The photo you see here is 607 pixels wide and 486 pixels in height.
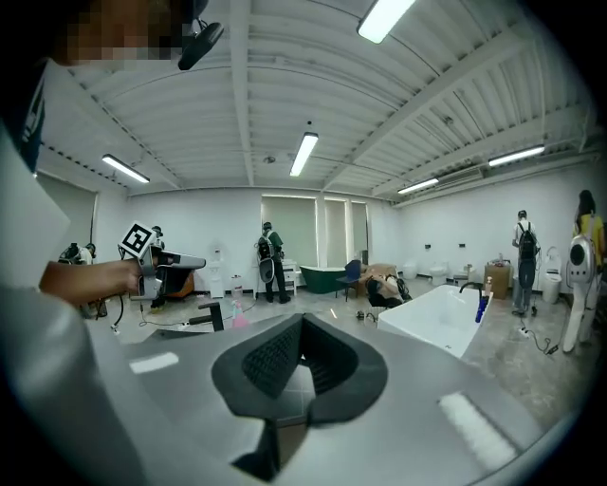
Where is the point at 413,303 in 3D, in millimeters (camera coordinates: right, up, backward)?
(1128, -616, -1208)

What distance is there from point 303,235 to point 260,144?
96.95 inches

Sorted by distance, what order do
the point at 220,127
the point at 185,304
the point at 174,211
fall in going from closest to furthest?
1. the point at 220,127
2. the point at 185,304
3. the point at 174,211

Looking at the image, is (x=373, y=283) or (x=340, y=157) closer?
(x=373, y=283)

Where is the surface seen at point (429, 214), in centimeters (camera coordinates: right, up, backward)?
(391.3, 92.2, -359.3)

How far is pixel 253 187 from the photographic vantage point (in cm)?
348.2

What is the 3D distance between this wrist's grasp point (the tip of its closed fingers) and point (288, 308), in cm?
272.7

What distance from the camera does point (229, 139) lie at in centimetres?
179.2

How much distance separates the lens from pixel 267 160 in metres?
2.032

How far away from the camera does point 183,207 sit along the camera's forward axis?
296.1cm

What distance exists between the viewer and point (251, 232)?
135.90 inches

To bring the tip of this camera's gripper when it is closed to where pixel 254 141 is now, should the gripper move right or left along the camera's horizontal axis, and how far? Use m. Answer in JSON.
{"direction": "left", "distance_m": 0.785}

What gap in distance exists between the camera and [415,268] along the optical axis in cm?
391.1

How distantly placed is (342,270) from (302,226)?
1594 millimetres

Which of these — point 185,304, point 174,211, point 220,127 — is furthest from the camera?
point 174,211

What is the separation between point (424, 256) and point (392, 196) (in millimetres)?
2284

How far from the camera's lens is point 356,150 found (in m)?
2.228

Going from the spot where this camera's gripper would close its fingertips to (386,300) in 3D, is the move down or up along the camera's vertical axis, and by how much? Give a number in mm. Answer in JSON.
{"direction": "down", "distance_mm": 781}

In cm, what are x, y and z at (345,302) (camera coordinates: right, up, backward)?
(84.0, -117.7, -269.4)

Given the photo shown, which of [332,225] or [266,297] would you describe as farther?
[332,225]

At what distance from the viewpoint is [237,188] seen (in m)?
3.359

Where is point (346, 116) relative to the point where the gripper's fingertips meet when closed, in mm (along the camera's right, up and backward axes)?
(582, 1759, -1400)

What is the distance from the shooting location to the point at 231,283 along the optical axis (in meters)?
3.128

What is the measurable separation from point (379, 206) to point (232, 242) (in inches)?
185.40

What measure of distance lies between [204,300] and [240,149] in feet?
10.308

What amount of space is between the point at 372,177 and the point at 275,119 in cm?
284.6
